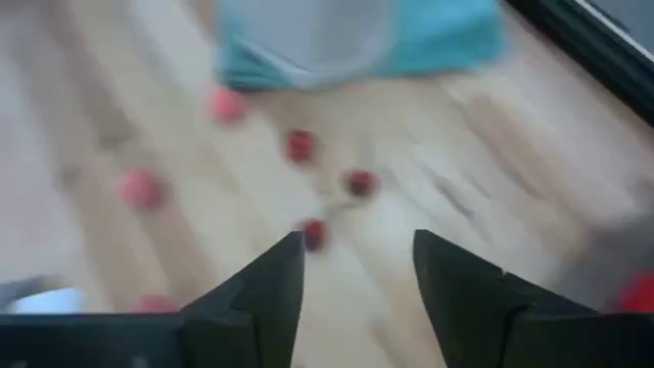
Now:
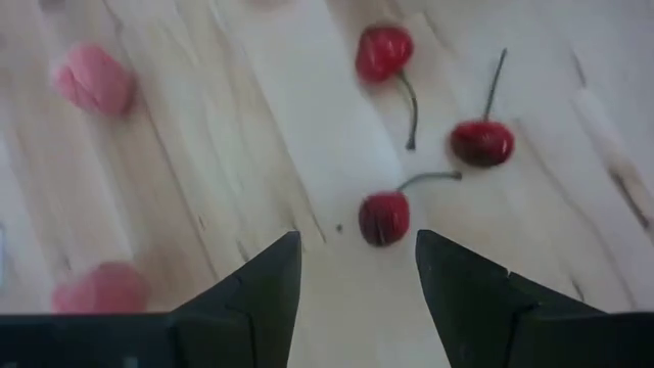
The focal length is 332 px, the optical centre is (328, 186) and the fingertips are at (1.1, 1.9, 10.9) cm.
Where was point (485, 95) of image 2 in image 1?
[361, 160]
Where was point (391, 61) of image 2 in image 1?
[301, 149]
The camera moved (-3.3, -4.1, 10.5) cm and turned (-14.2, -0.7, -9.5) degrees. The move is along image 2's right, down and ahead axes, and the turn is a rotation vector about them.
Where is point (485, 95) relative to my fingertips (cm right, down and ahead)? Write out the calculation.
In image 1: (361, 160)
Lens distortion: small
With the camera's turn undone = (361, 160) rotated by (14.2, 0.7, 9.5) degrees = (378, 81)
Parallax in x = 378 - 485 = -107 px
Pixels from centre = 378 - 328 = 50 px
Depth = (focal length * move right - pixels from centre * move ahead) / parallax = (332 * (-3.3) - 50 * 10.5) / (-107) = (-1095.6 - 525) / (-107) = -1620.6 / (-107) = 15.1 cm
Right of the camera = (x - centre x) * depth / focal length = (485 - 328) * 15.1 / 332 = 7.1 cm
Down from the camera = (y - centre y) * depth / focal length = (95 - 186) * 15.1 / 332 = -4.1 cm
Offset = (right, down, depth) - fingertips = (7.1, -4.1, 15.1) - (1.1, 1.9, 10.9) = (6.0, -6.0, 4.2) cm
If I closed now, would that point be between the fingertips? no
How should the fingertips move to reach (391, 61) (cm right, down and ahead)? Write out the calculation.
In image 1: (301, 149)
Lens distortion: small
With the camera's turn undone = (301, 149) rotated by (14.2, 0.7, 9.5) degrees = (318, 58)
Parallax in x = 318 - 391 = -73 px
Pixels from centre = 318 - 328 = -10 px
Depth = (focal length * move right - pixels from centre * move ahead) / parallax = (332 * (-3.3) - (-10) * 10.5) / (-73) = (-1095.6 - (-105)) / (-73) = -990.6 / (-73) = 13.6 cm
Right of the camera = (x - centre x) * depth / focal length = (391 - 328) * 13.6 / 332 = 2.6 cm
Down from the camera = (y - centre y) * depth / focal length = (61 - 186) * 13.6 / 332 = -5.1 cm
Offset = (right, down, depth) - fingertips = (2.6, -5.1, 13.6) - (1.1, 1.9, 10.9) = (1.5, -7.0, 2.7) cm
If I closed now, would that point be between the fingertips? no
